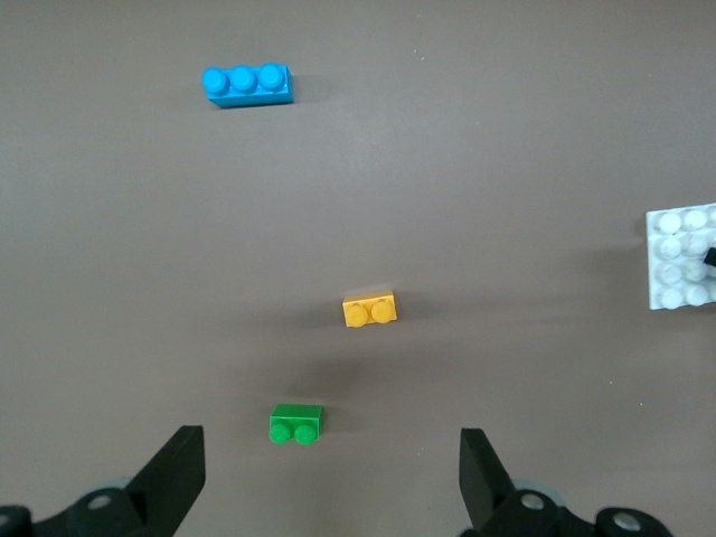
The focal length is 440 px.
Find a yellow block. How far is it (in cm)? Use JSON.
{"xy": [371, 308], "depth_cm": 51.5}
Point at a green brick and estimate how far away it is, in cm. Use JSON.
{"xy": [297, 422], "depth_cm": 54.8}
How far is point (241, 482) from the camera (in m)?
0.603
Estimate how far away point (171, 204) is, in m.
0.546
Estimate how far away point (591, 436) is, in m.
0.588
